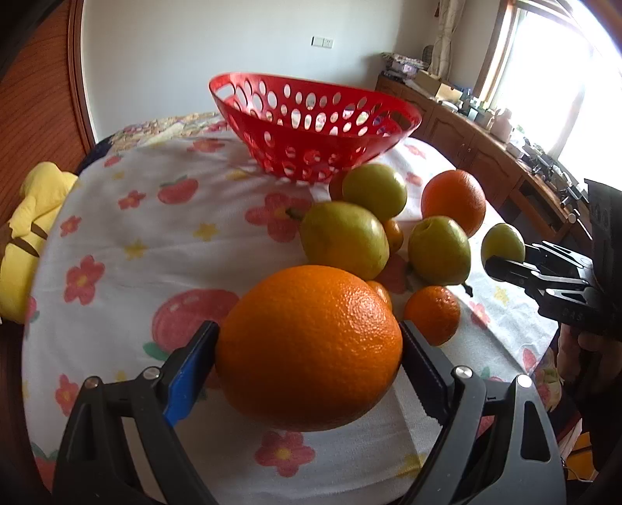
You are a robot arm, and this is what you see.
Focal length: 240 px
**Is pixel (118, 211) in front of pixel (193, 128), as seen from the camera?
a) No b) Yes**
b) Yes

**Pixel (217, 182) or pixel (374, 118): which one is nearer the camera?
a) pixel (374, 118) b) pixel (217, 182)**
b) pixel (217, 182)

**What's the depth to pixel (475, 326)?
a) 1.9 centimetres b) 18.4 centimetres c) 4.1 centimetres d) 8.7 centimetres**
b) 18.4 centimetres

**is pixel (237, 170) nearer to camera compared to pixel (183, 221)
a) Yes b) No**
b) No

**Can you estimate how far pixel (193, 128) is from pixel (118, 211)?
a) 93.2 centimetres b) 63.5 centimetres**
a) 93.2 centimetres

